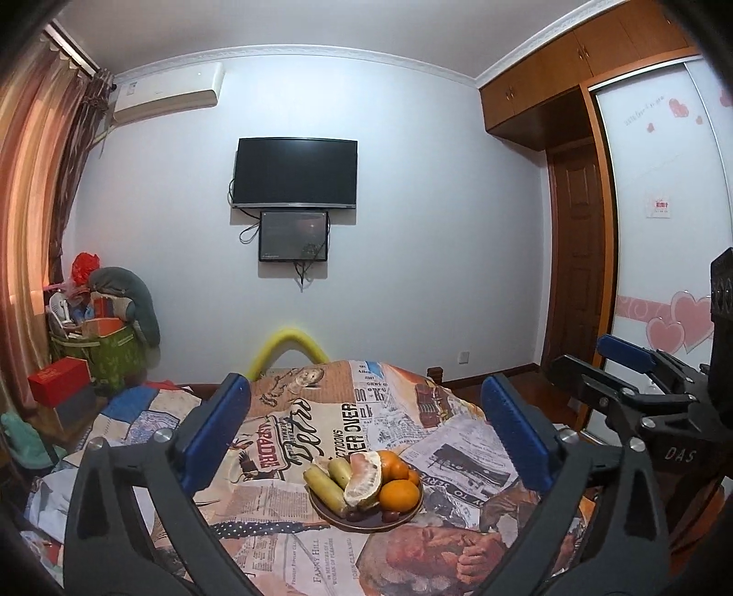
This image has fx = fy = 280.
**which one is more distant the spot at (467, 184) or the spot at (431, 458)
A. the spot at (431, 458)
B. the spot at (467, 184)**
B

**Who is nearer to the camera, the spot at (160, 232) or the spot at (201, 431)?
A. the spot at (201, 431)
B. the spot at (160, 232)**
A

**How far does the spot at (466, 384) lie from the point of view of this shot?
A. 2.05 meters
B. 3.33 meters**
A

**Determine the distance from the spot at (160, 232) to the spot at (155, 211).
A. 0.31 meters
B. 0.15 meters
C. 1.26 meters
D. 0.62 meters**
B

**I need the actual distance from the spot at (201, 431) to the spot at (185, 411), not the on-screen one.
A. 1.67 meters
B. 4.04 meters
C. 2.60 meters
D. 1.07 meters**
D

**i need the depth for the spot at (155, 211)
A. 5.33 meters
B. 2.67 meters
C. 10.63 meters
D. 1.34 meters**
D

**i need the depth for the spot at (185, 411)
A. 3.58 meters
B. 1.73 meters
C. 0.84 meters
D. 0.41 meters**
C

